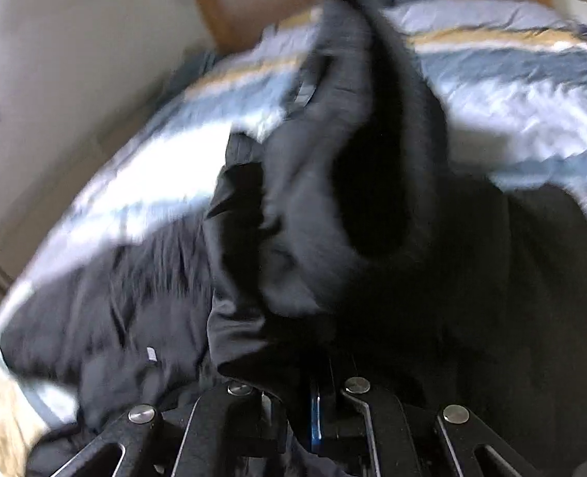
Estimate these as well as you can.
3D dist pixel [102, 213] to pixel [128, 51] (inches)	54
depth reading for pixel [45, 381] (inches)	11
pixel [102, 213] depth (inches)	25
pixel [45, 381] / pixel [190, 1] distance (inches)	74
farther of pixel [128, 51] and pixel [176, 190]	pixel [128, 51]
